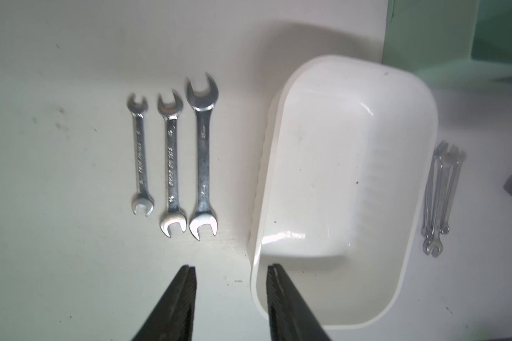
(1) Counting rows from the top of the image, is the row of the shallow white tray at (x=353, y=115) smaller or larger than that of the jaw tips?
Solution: smaller
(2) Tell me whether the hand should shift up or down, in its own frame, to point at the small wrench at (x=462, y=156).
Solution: down
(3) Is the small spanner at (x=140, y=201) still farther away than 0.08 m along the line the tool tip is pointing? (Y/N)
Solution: Y
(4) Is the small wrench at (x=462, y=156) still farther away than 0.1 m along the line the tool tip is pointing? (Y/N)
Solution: Y
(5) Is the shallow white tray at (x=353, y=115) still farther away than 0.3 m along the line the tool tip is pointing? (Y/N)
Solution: N
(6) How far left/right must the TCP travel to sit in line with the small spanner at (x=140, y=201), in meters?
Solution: 0.104 m to the left
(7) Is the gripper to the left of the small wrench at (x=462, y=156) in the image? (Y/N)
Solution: Y
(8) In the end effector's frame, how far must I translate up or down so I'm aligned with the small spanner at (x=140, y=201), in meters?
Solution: 0.063 m down
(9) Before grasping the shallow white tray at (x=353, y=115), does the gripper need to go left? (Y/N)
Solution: N
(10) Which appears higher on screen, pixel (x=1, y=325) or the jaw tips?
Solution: the jaw tips
